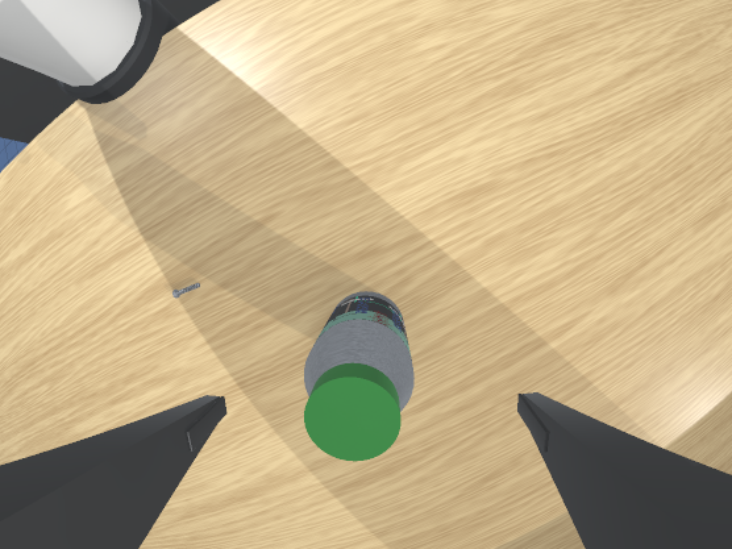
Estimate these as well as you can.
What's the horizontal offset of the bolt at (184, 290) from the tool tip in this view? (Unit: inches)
Left by 4.7in

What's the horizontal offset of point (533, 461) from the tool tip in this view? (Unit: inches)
Right by 4.0in

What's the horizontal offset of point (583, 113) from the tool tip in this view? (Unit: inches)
Right by 5.0in

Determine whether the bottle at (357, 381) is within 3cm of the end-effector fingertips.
Yes

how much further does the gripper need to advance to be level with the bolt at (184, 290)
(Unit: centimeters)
9.8cm

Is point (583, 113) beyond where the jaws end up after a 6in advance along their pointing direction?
No

